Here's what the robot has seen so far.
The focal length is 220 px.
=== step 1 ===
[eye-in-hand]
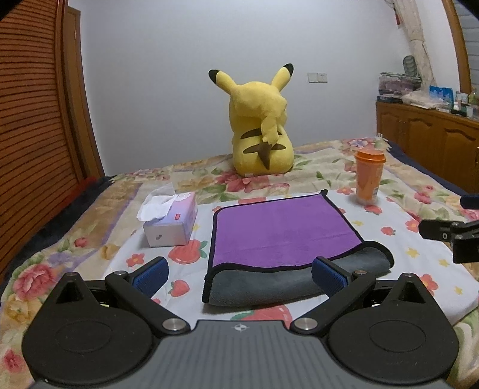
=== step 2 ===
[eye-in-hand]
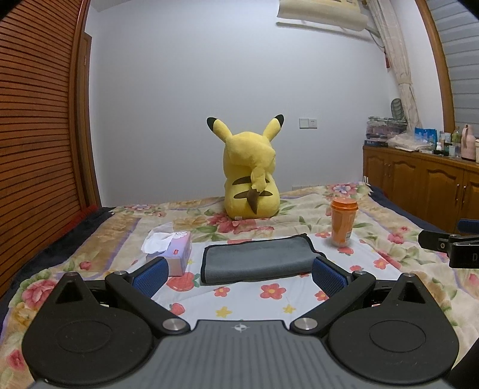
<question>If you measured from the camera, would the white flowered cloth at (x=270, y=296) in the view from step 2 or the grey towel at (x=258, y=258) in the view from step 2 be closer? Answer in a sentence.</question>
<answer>Depth-wise, of the white flowered cloth at (x=270, y=296) in the view from step 2 and the grey towel at (x=258, y=258) in the view from step 2, the nearer is the white flowered cloth.</answer>
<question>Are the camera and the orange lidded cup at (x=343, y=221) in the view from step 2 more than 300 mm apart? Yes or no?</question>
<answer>yes</answer>
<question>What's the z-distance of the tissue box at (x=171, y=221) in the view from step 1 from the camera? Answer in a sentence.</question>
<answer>The scene depth at the tissue box at (x=171, y=221) in the view from step 1 is 426 mm.</answer>
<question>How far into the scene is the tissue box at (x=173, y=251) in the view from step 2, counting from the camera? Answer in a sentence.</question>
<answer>The distance from the camera to the tissue box at (x=173, y=251) in the view from step 2 is 511 mm.</answer>
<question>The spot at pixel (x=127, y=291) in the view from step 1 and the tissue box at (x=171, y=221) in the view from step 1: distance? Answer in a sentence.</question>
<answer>The real-world distance between the spot at pixel (x=127, y=291) in the view from step 1 and the tissue box at (x=171, y=221) in the view from step 1 is approximately 363 mm.</answer>
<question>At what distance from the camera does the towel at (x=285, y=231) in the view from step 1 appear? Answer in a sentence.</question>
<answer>Measured from the camera, the towel at (x=285, y=231) in the view from step 1 is 448 mm away.</answer>
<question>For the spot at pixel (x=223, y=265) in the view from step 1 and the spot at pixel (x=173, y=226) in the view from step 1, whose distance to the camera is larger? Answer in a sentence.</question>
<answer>Between the spot at pixel (x=223, y=265) in the view from step 1 and the spot at pixel (x=173, y=226) in the view from step 1, the more distant from the lens is the spot at pixel (x=173, y=226) in the view from step 1.</answer>
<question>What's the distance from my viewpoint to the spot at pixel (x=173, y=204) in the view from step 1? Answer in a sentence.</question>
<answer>The depth of the spot at pixel (x=173, y=204) in the view from step 1 is 482 mm.</answer>
